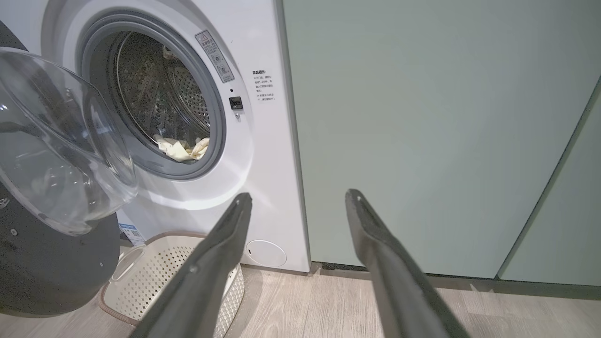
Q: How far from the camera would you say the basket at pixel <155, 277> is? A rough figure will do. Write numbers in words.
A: sixty-two centimetres
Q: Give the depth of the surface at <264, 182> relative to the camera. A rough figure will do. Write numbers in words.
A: forty-six centimetres
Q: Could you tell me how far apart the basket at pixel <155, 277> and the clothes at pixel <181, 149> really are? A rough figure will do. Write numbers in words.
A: thirty-seven centimetres
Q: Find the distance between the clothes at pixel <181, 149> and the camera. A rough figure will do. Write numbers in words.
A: fifty-seven centimetres
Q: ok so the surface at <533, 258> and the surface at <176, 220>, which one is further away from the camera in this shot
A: the surface at <176, 220>
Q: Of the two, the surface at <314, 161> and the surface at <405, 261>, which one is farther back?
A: the surface at <314, 161>
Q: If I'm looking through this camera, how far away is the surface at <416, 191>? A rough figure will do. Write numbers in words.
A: forty-one centimetres
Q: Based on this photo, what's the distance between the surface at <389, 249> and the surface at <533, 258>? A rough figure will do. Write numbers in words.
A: sixty-two centimetres
